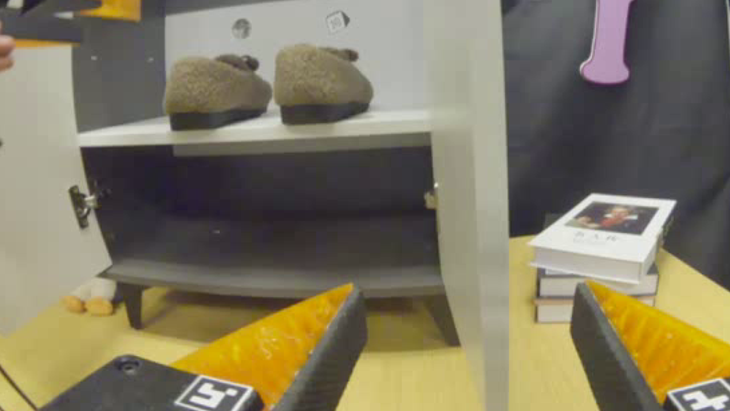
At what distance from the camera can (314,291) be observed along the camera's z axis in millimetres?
451

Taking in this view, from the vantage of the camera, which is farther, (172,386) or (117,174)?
(117,174)

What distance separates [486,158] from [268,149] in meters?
0.586

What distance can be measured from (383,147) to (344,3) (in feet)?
0.929

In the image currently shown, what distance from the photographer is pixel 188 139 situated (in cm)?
43.6

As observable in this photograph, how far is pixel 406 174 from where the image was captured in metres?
0.695

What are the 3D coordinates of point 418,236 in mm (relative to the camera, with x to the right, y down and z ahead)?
(69, 47, 563)

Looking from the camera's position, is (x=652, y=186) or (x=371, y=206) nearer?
(x=371, y=206)

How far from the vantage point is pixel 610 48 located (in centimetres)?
78.1

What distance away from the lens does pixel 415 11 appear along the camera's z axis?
625 mm

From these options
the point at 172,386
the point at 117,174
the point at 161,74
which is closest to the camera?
the point at 172,386

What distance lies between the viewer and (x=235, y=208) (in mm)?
753

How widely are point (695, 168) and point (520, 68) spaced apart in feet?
1.795

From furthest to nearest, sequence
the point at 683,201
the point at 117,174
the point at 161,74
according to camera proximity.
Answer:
the point at 683,201 > the point at 161,74 > the point at 117,174

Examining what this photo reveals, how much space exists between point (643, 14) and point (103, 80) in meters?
1.100

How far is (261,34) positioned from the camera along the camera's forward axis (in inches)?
26.35

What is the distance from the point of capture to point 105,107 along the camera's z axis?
1.762ft

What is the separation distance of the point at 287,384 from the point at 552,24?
94.9 centimetres

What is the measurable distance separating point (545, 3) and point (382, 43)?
1.419 feet

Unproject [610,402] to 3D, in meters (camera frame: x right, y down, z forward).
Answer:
(0.060, 0.066, 0.092)

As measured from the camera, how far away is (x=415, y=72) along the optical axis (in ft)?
2.173

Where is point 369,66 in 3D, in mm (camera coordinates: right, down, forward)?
(1, -257, 669)

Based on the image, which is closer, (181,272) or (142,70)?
(181,272)
